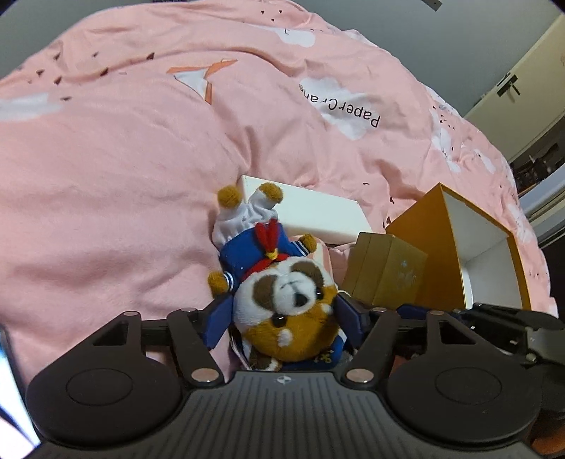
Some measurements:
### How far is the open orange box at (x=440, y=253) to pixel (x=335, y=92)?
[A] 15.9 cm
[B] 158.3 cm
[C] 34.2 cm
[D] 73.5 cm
C

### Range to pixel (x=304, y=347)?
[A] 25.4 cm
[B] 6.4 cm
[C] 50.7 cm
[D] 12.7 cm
D

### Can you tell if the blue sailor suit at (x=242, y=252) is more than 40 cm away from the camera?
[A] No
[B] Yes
A

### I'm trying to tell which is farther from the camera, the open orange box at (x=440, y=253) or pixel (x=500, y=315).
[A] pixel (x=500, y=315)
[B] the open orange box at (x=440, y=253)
B

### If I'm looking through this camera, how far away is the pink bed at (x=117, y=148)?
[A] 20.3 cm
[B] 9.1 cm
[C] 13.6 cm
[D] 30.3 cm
C

